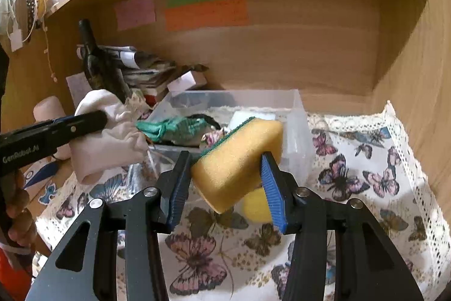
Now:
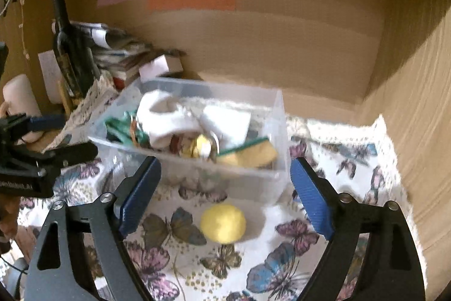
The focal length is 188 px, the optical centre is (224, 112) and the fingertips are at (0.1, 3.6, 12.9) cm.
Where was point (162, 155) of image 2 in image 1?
[200, 150]
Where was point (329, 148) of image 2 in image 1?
[347, 135]
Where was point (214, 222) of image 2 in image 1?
[254, 204]
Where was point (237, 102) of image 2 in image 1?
[260, 107]
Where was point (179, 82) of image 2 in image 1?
[205, 93]
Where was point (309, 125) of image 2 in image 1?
[327, 119]
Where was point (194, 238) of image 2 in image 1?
[237, 223]
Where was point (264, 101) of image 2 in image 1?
[284, 102]
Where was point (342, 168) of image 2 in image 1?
[359, 151]
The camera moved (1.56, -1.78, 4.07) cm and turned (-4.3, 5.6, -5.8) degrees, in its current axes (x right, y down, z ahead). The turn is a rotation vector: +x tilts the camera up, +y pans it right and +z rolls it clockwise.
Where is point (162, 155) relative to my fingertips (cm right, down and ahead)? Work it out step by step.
Same point in image 1: (200, 150)
Lens distortion: too large to triangulate
Depth by eye ≈ 18.6 cm
Right of the camera ≈ -6.5 cm
Down from the camera ≈ 4.6 cm
From the fingertips = (right, down, depth) - fingertips = (-6.5, 4.6, 18.6) - (0.1, 3.6, 12.9) = (-6.6, 1.0, 5.7) cm
Between the fingers? no
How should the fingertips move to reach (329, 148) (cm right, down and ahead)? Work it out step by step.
Same point in image 1: (347, 135)
Lens distortion: too large to triangulate
Depth by eye ≈ 28.1 cm
Right of the camera ≈ 18.1 cm
Down from the camera ≈ 6.2 cm
From the fingertips = (right, down, depth) - fingertips = (18.1, 6.2, 28.1) - (0.1, 3.6, 12.9) = (18.0, 2.6, 15.2) cm
Between the fingers? no
